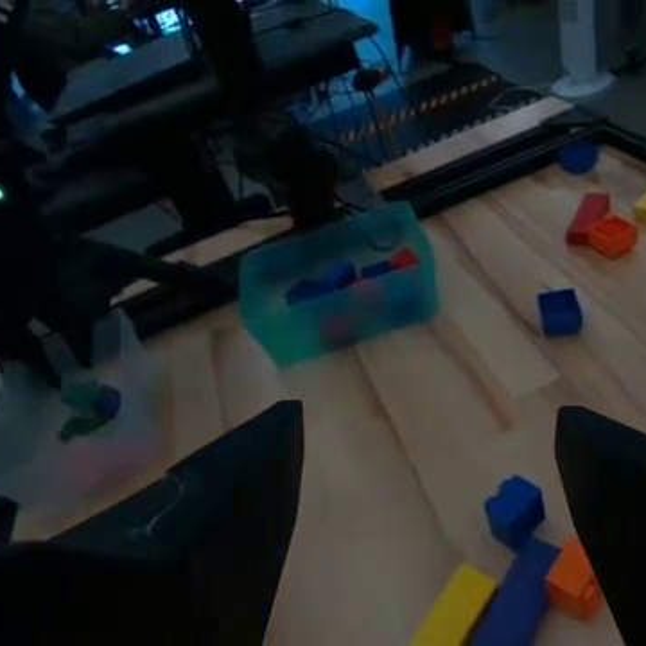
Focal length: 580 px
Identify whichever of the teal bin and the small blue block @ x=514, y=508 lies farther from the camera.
teal bin
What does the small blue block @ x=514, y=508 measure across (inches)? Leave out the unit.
1.6
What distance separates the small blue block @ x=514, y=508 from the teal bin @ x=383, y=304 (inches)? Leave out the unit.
9.5
